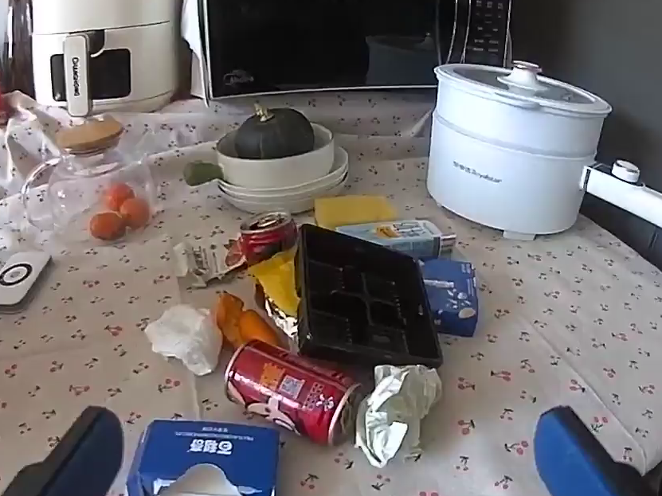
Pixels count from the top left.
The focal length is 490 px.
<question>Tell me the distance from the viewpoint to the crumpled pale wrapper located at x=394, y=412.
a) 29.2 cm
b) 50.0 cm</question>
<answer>a</answer>
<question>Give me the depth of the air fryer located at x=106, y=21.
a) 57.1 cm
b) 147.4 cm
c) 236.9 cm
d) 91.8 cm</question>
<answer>a</answer>
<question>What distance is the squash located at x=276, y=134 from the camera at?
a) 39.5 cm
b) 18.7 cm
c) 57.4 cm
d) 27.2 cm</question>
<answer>c</answer>
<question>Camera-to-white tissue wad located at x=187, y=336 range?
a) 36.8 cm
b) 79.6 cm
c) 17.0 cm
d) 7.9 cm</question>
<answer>a</answer>
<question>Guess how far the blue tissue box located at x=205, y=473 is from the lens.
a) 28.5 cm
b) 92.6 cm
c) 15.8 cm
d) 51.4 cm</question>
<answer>a</answer>
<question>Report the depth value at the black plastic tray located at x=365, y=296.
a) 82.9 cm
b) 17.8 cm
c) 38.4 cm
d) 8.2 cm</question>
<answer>c</answer>
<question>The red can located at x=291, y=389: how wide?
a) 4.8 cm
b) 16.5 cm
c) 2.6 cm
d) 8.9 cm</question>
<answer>a</answer>
